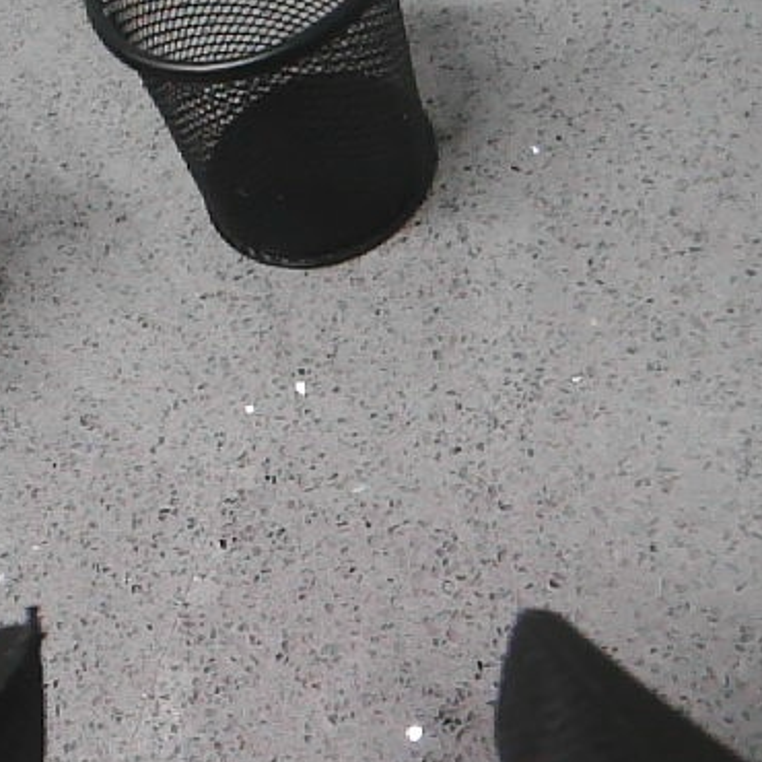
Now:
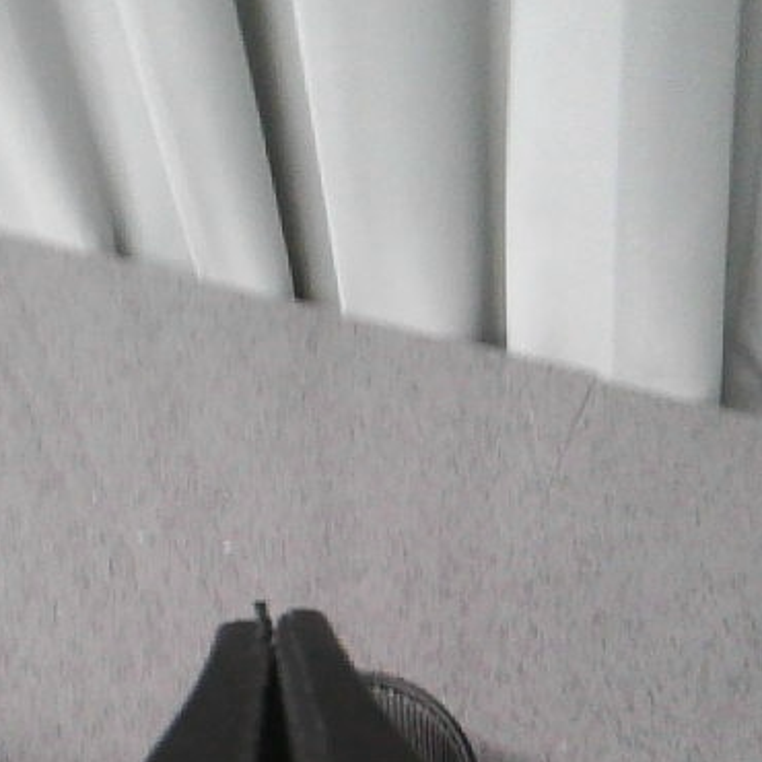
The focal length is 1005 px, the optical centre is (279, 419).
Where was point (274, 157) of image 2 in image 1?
out of view
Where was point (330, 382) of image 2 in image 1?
out of view
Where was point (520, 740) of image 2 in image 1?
out of view
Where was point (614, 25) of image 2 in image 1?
out of view
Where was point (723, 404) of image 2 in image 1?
out of view
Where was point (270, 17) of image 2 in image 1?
out of view
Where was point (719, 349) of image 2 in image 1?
out of view
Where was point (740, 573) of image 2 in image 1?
out of view
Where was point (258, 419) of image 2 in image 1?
out of view
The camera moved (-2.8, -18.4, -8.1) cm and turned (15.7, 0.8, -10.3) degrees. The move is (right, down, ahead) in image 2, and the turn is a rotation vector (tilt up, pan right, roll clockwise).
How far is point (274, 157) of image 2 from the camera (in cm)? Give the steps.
In image 1: out of view, so can't triangulate
Depth ≈ 65.4 cm
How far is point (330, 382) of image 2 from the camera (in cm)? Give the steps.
In image 1: out of view, so can't triangulate
Depth ≈ 65.1 cm
